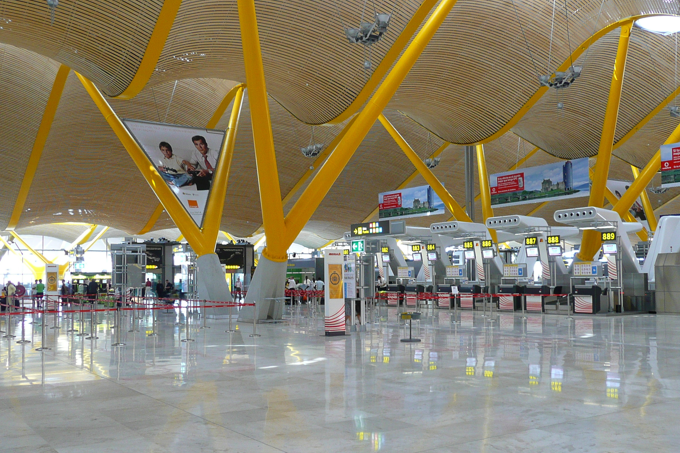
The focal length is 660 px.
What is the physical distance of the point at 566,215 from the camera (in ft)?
82.8

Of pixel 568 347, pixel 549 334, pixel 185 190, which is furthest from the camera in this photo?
pixel 185 190

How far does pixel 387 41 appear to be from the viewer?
21833mm

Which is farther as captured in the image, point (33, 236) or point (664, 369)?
point (33, 236)

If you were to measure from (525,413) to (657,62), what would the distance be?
26066 mm

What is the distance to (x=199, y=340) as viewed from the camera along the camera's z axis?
52.3ft

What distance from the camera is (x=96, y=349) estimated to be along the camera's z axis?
46.8ft

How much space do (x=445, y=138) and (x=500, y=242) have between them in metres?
11.3

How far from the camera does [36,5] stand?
680 inches

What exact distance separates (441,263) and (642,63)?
531 inches

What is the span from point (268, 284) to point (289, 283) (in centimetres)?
1802

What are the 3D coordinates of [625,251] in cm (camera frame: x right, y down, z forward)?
(1151, 102, 2627)

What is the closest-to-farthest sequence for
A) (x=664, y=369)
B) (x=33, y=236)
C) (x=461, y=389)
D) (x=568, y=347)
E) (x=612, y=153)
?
(x=461, y=389) → (x=664, y=369) → (x=568, y=347) → (x=612, y=153) → (x=33, y=236)

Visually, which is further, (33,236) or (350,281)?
(33,236)

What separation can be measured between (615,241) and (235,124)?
15.5 m

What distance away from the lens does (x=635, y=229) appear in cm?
2743

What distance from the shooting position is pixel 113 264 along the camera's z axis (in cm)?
3205

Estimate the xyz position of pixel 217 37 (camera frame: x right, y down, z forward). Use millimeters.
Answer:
(-3892, -6015, 21239)

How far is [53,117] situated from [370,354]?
24.2 m

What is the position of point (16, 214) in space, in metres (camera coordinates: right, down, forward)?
(-20.98, -0.76, 43.66)

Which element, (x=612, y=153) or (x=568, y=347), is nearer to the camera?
(x=568, y=347)

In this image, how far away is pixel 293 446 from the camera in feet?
19.1

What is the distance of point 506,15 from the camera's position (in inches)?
918
